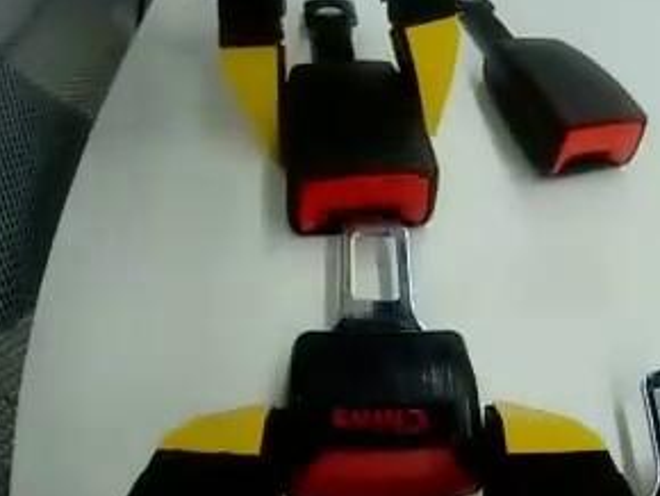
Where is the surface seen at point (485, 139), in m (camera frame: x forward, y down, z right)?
(0.199, -0.047, 0.068)

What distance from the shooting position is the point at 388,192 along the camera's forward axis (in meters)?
0.15

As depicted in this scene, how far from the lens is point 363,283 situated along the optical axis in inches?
6.05

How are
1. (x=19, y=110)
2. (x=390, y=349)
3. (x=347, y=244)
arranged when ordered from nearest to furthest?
(x=390, y=349) → (x=347, y=244) → (x=19, y=110)

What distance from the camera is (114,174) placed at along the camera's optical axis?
18.7 centimetres

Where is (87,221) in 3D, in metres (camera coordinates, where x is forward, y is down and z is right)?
(0.174, -0.009, -0.096)

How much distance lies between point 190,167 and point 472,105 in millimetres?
130

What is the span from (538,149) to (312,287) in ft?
0.34

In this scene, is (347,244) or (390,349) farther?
(347,244)

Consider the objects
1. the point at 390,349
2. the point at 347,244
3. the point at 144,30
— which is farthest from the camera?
the point at 144,30

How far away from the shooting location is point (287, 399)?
12.5 cm

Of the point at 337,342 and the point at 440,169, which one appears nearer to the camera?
the point at 337,342

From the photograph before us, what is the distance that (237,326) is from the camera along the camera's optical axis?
152 millimetres

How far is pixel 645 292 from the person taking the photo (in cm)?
15.7

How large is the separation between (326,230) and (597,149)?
0.11 metres

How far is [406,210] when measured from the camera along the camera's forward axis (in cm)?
16.0

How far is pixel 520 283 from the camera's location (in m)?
0.16

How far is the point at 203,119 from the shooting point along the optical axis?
0.671 feet

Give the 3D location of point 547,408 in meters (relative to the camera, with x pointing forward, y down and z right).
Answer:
(0.135, 0.052, 0.067)

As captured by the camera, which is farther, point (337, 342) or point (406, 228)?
point (406, 228)

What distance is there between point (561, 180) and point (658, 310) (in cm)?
7.0

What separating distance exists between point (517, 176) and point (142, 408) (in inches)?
6.53

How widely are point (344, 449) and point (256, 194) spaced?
0.343 feet
